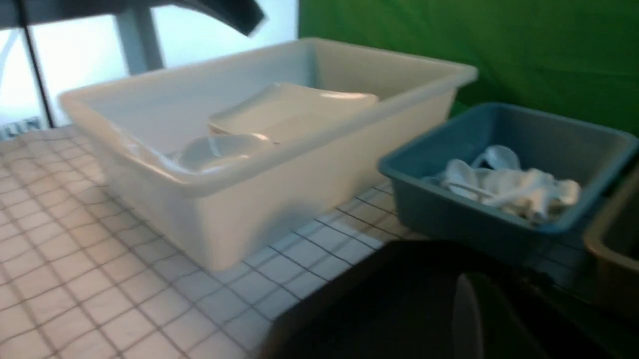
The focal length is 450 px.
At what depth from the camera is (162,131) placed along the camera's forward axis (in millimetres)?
787

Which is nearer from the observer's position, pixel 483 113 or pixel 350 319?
pixel 350 319

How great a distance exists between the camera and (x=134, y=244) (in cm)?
58.1

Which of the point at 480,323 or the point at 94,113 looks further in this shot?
the point at 94,113

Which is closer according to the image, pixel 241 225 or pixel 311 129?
pixel 241 225

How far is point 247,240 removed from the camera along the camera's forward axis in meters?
0.533

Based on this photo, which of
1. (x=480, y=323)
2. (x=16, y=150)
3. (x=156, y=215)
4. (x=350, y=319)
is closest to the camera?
(x=480, y=323)

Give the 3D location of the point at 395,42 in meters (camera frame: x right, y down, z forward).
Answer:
(0.124, -0.268, 0.837)

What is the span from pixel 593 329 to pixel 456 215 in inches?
6.75

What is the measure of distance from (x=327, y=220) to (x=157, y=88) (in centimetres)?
37.8

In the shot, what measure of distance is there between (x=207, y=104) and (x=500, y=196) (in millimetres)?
530

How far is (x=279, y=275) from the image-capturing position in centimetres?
52.6

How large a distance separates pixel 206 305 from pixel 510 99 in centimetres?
55.0

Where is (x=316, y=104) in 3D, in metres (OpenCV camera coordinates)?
(-0.023, -0.158, 0.862)

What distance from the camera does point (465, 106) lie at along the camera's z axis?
0.779m

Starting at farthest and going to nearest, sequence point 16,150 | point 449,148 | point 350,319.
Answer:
point 16,150 > point 449,148 > point 350,319

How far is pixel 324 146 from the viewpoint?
545 mm

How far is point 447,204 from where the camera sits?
1.675ft

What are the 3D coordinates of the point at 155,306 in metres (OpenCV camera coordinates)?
(-0.185, 0.127, 0.485)

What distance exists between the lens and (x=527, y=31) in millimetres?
666

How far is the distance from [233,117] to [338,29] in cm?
28.8

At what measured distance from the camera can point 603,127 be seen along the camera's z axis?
63.3 cm

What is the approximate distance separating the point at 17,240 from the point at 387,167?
0.489 metres
